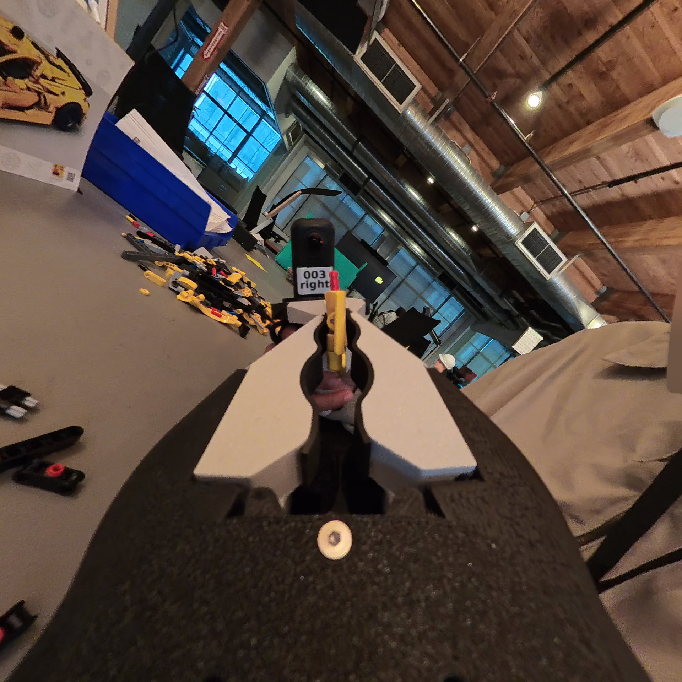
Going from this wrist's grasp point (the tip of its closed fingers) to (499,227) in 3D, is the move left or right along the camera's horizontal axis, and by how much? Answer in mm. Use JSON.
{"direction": "right", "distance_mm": 2027}

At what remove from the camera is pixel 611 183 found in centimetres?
281.9

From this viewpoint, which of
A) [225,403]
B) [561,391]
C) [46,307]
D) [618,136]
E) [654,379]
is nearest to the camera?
[225,403]

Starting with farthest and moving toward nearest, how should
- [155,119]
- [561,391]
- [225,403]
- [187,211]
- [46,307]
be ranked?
[155,119] > [187,211] > [561,391] > [46,307] > [225,403]

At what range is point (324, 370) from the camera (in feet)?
0.87

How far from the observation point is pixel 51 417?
6.09 inches

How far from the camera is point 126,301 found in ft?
0.94

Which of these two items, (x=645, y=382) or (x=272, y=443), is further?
(x=645, y=382)

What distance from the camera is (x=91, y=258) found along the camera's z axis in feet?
1.00

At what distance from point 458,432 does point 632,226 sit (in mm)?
4576

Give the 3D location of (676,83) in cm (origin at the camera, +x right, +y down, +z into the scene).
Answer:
(235.1, -180.3, 200.5)

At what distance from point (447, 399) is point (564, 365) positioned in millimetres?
336

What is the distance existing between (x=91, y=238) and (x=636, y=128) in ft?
11.09

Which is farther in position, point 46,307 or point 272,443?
point 46,307

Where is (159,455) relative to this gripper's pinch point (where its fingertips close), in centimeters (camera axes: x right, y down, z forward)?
(-4.3, 4.1, -8.5)

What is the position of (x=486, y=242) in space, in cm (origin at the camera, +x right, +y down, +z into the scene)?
(243.7, -164.1, 478.2)

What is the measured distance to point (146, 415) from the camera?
0.647 feet

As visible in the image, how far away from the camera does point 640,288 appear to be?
9.823ft

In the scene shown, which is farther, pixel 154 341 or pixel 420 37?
pixel 420 37

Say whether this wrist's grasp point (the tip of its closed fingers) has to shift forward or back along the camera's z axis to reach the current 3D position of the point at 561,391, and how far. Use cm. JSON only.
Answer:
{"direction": "forward", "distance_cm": 15.7}

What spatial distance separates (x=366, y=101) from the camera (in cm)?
328.6

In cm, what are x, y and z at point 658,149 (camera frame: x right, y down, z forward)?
(266.7, -160.8, 240.2)

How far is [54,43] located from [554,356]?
652mm

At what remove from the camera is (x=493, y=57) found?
273.4 centimetres

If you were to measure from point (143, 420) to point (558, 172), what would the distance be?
445.7cm

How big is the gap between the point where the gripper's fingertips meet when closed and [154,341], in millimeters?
210

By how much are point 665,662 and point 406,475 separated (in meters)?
0.22
